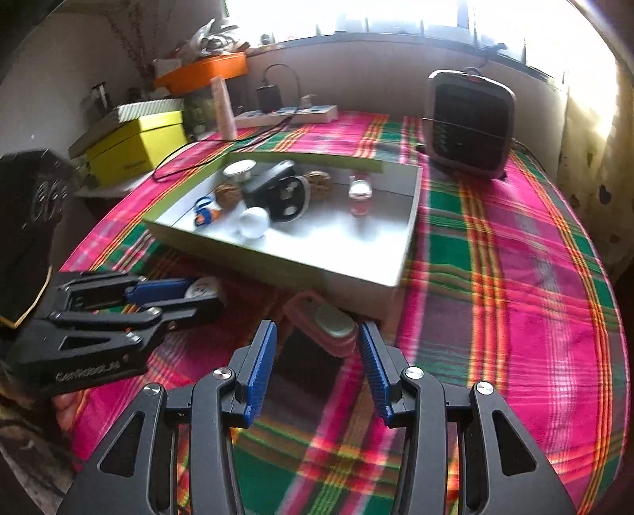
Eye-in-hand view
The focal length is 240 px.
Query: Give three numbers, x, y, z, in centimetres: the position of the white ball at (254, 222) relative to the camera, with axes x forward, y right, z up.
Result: (19.3, -4.9, 3.5)
